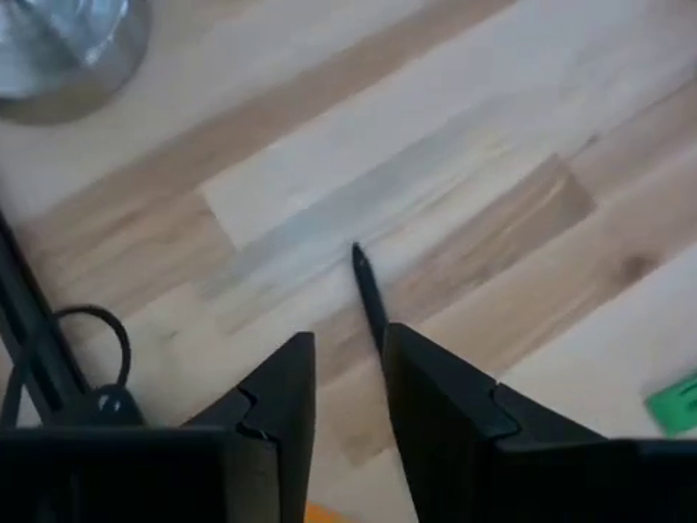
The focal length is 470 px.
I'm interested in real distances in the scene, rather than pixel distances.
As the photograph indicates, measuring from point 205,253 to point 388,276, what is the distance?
0.103 metres

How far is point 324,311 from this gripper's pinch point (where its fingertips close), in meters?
0.147

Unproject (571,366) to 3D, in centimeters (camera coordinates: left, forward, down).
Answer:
(-11.7, 25.7, 5.6)

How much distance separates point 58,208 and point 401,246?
0.199 meters

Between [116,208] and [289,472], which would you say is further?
[116,208]

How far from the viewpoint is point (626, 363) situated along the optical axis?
0.848 ft

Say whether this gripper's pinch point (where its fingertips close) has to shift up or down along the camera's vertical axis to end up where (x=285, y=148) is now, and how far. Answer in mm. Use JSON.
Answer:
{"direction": "up", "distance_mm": 86}

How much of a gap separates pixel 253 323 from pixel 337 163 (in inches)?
4.05

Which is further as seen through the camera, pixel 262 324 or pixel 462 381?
pixel 262 324

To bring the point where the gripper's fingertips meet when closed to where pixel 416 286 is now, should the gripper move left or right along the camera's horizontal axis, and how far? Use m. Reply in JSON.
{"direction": "right", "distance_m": 0.035}

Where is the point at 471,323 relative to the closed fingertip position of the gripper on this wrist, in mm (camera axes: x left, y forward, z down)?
(-64, 149, 13)

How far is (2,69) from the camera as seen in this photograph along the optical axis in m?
0.237

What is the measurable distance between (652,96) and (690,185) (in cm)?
5.6

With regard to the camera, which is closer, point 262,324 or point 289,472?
point 289,472

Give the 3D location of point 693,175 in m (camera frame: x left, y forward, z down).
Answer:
(-0.194, 0.280, -0.049)

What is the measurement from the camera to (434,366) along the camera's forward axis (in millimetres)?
82

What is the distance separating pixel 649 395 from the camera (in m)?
0.255

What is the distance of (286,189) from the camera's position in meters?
0.268

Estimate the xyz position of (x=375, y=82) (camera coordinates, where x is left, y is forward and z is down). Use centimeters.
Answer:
(-1.5, 28.3, -10.7)

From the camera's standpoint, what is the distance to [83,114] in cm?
27.0

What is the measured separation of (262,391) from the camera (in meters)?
0.069

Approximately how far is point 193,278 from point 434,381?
0.677 ft

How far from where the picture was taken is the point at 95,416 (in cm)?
21.4

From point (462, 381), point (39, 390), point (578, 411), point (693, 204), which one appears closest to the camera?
point (462, 381)

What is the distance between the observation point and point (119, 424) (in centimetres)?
21.6

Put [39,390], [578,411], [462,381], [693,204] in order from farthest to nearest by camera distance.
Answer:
[693,204] > [578,411] > [39,390] > [462,381]

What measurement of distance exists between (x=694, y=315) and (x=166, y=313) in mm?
286
